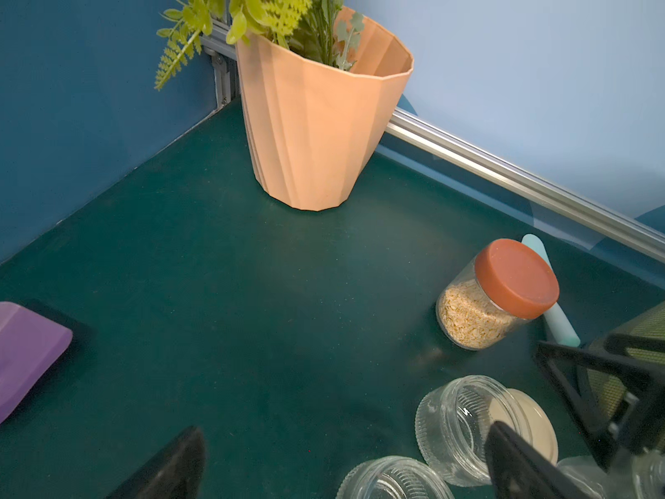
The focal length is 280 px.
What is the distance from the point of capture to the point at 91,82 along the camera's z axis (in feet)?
1.080

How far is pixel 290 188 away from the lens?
35.0 centimetres

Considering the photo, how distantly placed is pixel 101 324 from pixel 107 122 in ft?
0.782

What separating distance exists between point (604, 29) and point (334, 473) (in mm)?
554

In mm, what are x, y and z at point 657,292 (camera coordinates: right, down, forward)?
(601, 73, 483)

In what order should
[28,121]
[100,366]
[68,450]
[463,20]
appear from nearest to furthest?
[68,450]
[100,366]
[28,121]
[463,20]

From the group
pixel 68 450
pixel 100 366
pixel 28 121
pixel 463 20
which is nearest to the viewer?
pixel 68 450

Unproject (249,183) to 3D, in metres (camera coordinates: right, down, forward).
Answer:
(-0.115, -0.084, 0.401)

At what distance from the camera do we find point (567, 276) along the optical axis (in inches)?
17.59

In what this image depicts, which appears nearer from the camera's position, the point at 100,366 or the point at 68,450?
the point at 68,450

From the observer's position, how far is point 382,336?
30.9 cm

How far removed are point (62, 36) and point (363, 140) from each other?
29.5cm

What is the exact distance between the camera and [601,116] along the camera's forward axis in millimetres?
398

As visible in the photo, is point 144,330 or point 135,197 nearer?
point 144,330

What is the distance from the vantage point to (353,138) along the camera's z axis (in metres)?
0.304

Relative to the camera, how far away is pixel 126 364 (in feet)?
0.790

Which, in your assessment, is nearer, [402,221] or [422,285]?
[422,285]

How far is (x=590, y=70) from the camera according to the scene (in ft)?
1.221

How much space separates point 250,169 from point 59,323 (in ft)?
0.871

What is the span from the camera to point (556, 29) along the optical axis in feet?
1.179

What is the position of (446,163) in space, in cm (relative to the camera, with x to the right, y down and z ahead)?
(20.3, -14.0, 49.7)

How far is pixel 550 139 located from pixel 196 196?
53.0 centimetres

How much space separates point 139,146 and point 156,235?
0.492 ft
